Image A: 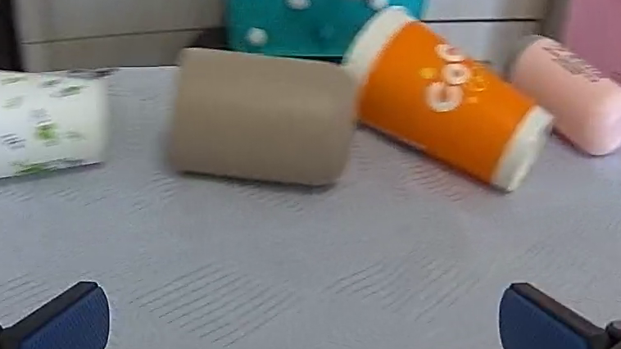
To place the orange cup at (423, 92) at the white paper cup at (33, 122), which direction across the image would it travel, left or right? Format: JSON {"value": "left"}
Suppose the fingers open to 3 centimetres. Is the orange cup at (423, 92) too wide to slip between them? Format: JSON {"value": true}
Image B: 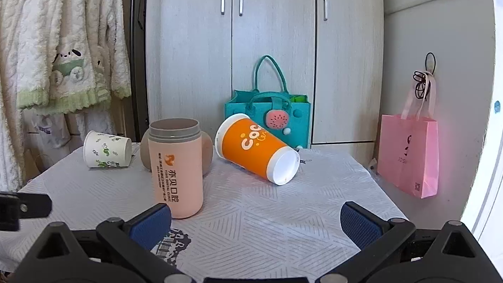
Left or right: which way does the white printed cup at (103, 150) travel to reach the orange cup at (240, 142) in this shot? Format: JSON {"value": "right"}
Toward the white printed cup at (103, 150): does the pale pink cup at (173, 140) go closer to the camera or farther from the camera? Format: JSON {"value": "farther"}
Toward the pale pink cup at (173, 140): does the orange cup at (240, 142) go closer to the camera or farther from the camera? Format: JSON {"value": "closer"}
